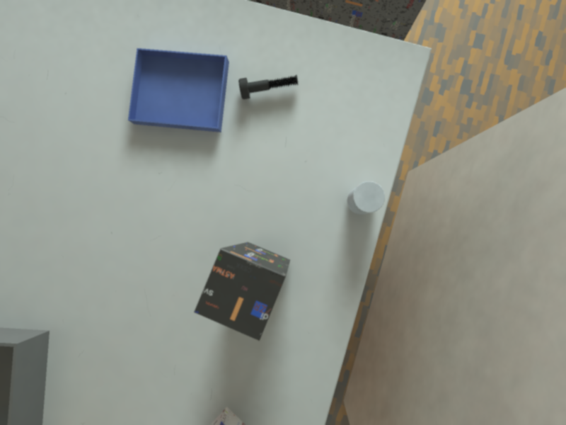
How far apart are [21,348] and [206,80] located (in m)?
0.466

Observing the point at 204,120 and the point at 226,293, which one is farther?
the point at 204,120

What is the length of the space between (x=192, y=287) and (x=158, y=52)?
361mm

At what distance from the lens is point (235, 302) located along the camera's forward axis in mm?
352

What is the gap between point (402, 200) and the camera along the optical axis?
1.355 metres

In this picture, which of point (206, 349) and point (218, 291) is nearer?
point (218, 291)

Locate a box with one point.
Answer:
(243, 288)

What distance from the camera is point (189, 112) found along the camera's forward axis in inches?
22.08

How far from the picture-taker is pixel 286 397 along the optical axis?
53.7 cm

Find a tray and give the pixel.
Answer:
(178, 90)

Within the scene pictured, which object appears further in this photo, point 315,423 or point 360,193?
point 315,423

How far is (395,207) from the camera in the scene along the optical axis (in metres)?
1.388

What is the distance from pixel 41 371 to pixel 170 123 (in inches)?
16.44

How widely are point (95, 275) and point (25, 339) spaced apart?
0.119 m

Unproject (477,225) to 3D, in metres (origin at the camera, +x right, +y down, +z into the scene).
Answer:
(0.389, 0.026, 0.724)

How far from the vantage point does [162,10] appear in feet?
1.883

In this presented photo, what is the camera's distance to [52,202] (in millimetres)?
566

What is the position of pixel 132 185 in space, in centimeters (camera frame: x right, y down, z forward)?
(-23.3, -4.1, 56.2)

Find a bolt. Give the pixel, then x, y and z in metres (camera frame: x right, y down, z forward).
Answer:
(264, 85), at (-0.028, -0.188, 0.538)

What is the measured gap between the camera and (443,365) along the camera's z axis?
0.700m
